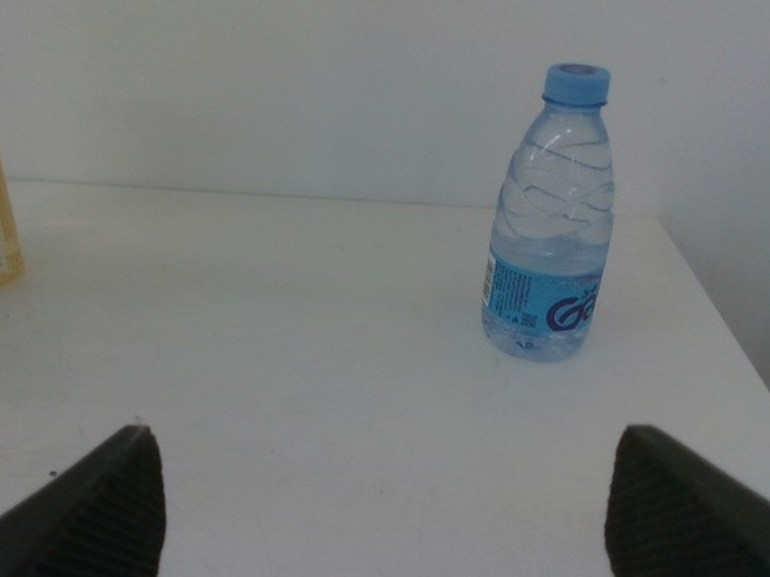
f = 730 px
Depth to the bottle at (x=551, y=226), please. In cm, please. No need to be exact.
39 centimeters

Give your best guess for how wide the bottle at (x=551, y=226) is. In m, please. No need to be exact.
0.06 meters

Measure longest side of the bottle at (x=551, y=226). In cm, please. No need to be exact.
16 centimeters

